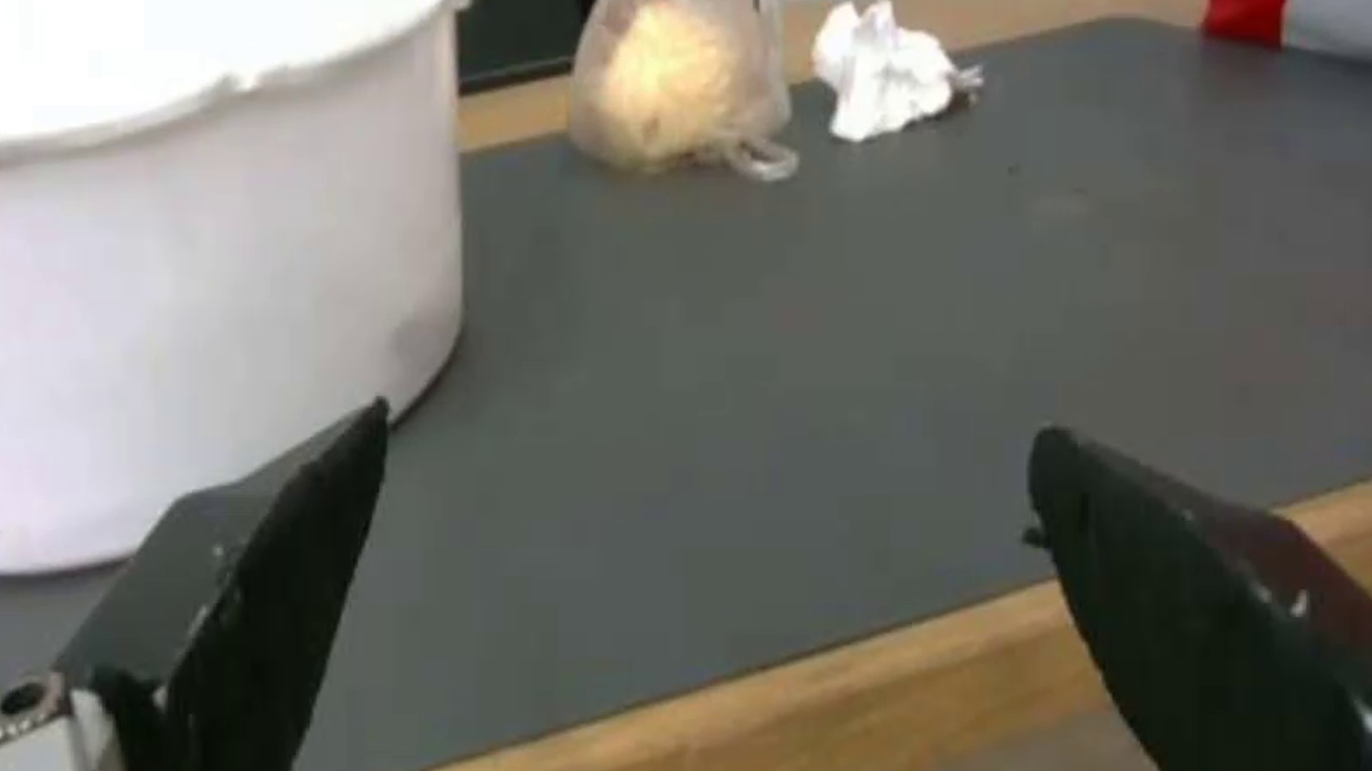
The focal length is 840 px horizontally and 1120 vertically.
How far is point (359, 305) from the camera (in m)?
0.235
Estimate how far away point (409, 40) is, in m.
0.227
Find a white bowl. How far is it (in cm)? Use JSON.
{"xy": [108, 280], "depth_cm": 18.8}
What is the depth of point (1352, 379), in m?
0.223
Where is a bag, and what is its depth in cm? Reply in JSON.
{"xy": [679, 73], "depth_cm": 40.6}
